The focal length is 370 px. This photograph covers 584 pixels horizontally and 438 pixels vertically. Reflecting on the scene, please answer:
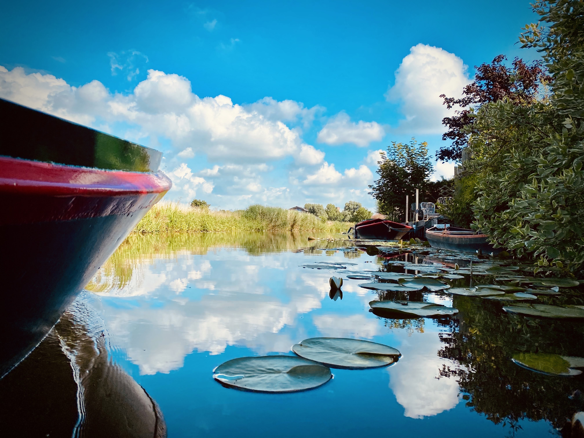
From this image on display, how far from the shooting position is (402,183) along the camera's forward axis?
62.1 ft

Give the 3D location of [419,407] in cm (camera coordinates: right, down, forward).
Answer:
(37, 54, 107)

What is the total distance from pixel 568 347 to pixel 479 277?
2194 millimetres

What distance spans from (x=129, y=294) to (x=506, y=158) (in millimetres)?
4759

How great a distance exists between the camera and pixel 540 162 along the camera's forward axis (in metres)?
2.92

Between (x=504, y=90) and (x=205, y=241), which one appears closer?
(x=205, y=241)

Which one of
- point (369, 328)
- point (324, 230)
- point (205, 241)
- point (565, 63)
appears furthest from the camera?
point (324, 230)

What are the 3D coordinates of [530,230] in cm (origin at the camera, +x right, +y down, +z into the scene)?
(201, 10, 313)

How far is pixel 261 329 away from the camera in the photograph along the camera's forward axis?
1.77 m

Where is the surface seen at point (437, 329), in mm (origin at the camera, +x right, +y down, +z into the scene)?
(709, 539, 1814)

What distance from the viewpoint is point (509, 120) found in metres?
4.12

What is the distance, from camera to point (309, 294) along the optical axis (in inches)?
104

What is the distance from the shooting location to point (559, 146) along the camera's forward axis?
2.80 metres

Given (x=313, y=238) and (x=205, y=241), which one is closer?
(x=205, y=241)

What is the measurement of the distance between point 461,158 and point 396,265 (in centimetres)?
1153

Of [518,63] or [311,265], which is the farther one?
[518,63]

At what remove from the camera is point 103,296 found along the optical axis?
2469mm

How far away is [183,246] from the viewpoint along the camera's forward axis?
7062 millimetres

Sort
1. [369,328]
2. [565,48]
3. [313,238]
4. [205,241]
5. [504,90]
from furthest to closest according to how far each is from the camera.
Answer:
[504,90], [313,238], [205,241], [565,48], [369,328]

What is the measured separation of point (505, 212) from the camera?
13.6 ft

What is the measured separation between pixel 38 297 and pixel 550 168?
3381 mm

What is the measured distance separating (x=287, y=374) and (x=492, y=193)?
4.58 meters

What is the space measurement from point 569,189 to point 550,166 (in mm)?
530
